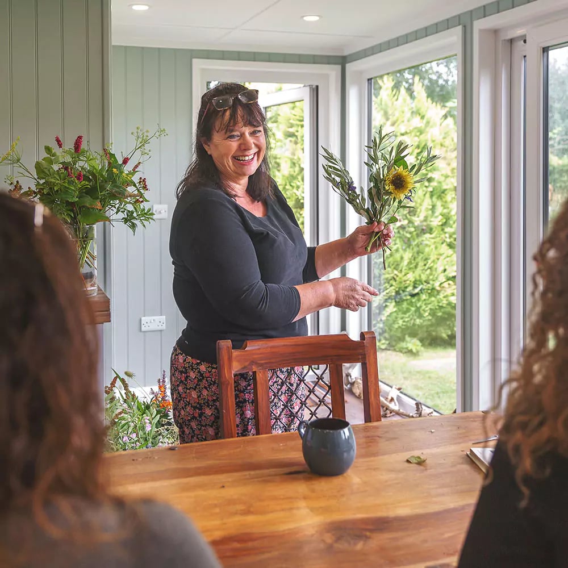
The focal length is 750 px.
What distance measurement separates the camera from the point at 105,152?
251 centimetres

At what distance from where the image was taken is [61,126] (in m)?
3.09

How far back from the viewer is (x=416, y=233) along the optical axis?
429cm

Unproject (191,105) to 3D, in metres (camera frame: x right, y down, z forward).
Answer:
(-0.56, -1.08, 4.54)

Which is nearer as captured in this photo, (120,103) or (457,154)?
(457,154)

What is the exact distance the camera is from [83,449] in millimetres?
566

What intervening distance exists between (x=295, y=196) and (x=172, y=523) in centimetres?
457

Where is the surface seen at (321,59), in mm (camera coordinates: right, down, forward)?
(238, -1433, 4781)

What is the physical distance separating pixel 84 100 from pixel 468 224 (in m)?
1.87

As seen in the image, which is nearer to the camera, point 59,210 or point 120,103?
point 59,210

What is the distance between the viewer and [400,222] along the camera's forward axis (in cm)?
444

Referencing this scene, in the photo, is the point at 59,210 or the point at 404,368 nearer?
the point at 59,210

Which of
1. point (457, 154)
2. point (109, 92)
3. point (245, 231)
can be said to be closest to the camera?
point (245, 231)

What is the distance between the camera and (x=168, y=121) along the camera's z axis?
14.8 ft

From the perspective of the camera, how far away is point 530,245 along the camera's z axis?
133 inches

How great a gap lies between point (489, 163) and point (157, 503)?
10.5 feet

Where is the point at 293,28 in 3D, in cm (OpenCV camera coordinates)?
(5, -142, 414)

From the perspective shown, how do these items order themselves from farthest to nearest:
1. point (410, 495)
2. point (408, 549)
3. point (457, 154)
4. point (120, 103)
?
1. point (120, 103)
2. point (457, 154)
3. point (410, 495)
4. point (408, 549)

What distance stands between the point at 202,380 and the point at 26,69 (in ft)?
5.59

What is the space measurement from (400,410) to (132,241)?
186 centimetres

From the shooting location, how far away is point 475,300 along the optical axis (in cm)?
358

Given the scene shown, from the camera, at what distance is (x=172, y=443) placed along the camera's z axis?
9.47ft

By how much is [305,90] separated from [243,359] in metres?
3.44
